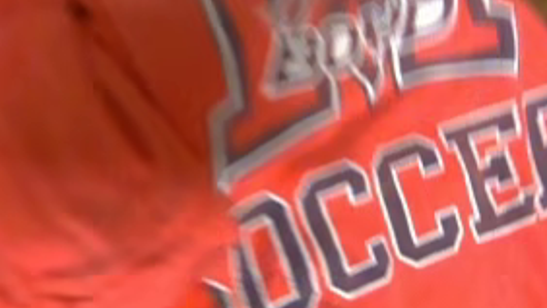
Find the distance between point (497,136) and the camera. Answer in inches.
Roughly 10.7 in.

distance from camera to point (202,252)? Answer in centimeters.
Estimated at 22.3 cm.

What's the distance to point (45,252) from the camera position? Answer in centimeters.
Around 20.9 cm.

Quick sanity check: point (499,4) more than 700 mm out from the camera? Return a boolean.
False

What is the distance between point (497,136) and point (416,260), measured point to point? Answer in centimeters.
Somewhere around 6.5 cm.

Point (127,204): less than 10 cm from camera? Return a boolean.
False

